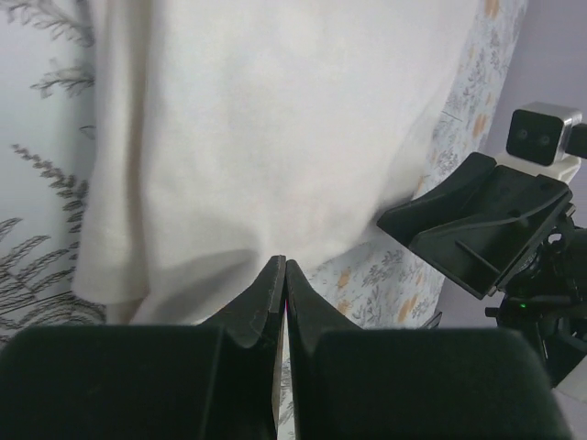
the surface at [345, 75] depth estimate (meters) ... 0.17
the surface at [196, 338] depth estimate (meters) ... 0.03
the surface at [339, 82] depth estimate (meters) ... 0.17
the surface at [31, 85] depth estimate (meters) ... 0.10
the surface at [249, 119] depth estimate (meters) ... 0.13
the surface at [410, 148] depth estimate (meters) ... 0.26
